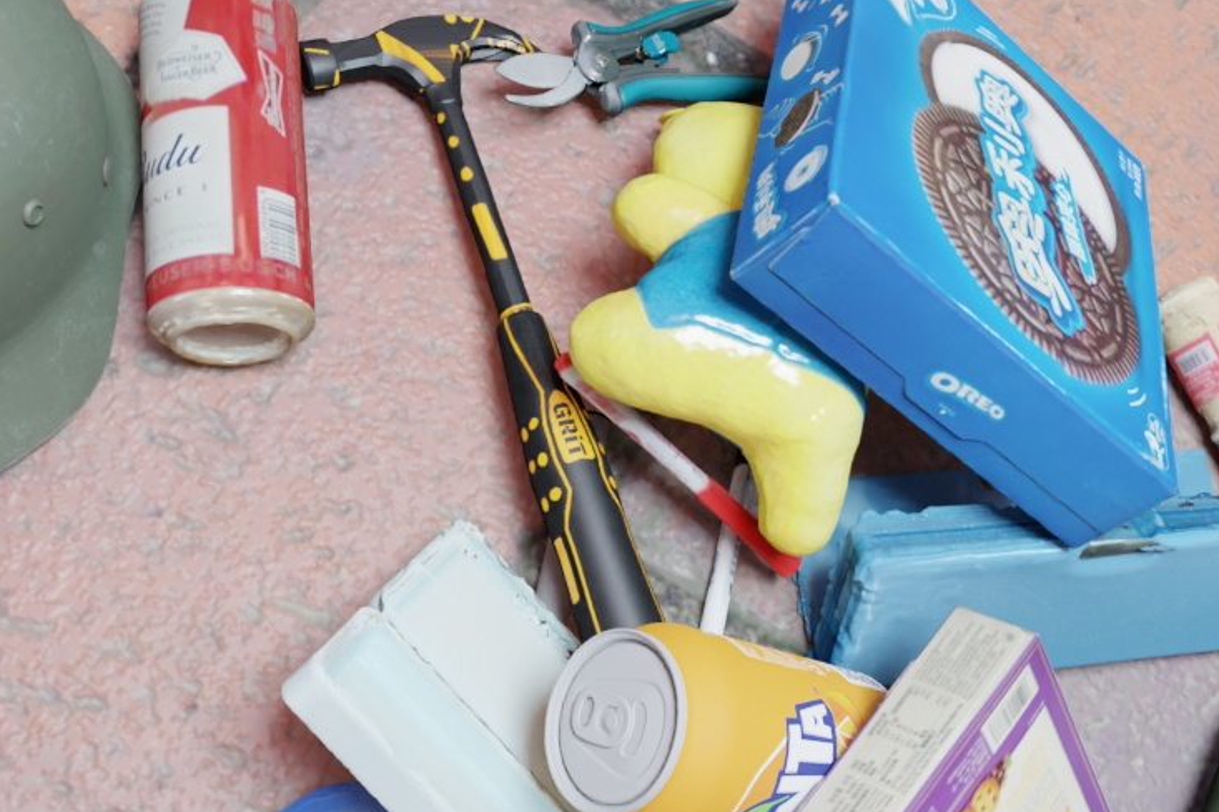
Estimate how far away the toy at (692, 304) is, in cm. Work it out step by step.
Edges: (666, 112), (823, 546)
Real size ≈ 19.9 cm
Apparent size = √((823 - 666)² + (546 - 112)²) = 462 px
Focal length ≈ 1530 px
Distance = focal length × real size / apparent size = 1530 × 19.9 / 462 = 65.9 cm
